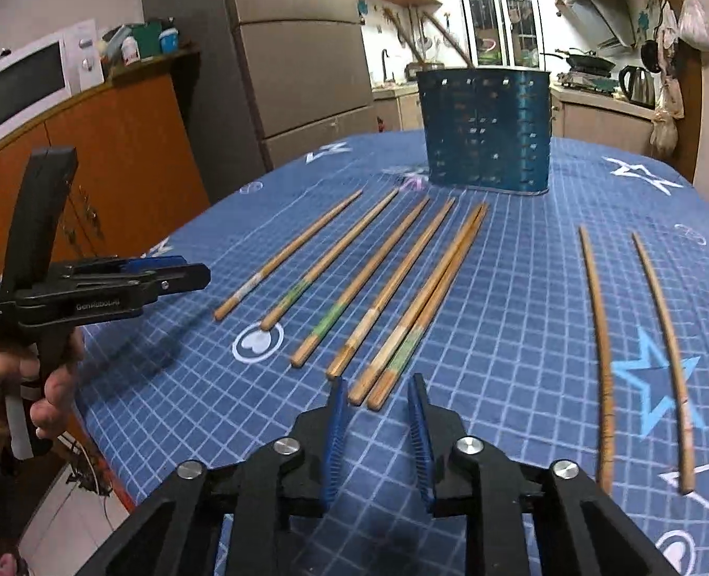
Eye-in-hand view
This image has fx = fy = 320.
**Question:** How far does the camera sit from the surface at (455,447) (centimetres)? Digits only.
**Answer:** 7.6

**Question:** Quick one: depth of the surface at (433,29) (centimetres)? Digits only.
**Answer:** 237.8

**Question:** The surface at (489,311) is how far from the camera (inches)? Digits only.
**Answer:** 7.1

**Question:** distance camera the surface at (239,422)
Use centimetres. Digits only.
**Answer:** 15.1

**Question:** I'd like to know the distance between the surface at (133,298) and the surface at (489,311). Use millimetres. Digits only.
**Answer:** 205

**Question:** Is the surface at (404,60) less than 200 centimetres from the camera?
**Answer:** no

